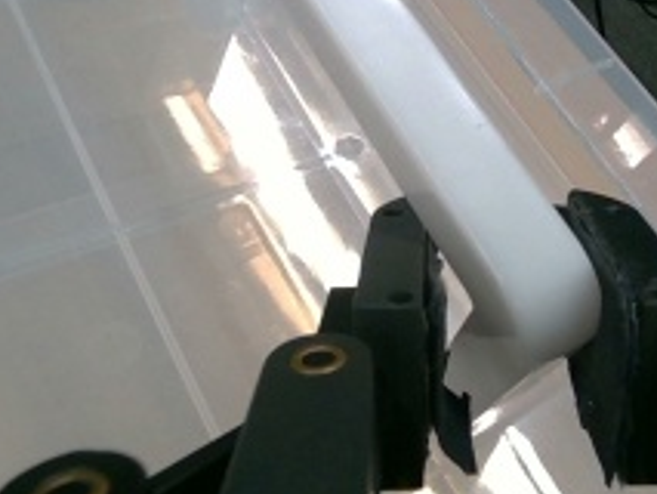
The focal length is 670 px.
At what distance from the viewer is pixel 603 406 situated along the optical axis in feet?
0.26

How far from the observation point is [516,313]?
84mm

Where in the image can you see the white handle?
[408, 94]

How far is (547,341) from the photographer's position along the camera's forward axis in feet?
0.27

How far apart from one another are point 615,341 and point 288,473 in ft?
0.14

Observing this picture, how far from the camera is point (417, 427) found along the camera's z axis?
0.256 feet

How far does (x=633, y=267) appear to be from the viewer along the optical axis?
0.08 meters

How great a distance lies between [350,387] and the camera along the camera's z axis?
0.07 m

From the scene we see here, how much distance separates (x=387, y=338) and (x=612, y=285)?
1.11 inches

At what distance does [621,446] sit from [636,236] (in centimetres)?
2.7

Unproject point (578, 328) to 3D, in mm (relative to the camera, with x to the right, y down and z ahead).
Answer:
(32, 11, 83)

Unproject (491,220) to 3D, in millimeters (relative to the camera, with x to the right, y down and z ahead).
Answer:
(22, -3, 87)

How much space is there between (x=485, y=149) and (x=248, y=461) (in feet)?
0.17

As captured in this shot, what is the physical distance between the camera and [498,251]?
8.5 centimetres

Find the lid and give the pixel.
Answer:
(23, 140)

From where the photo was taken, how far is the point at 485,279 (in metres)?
0.09
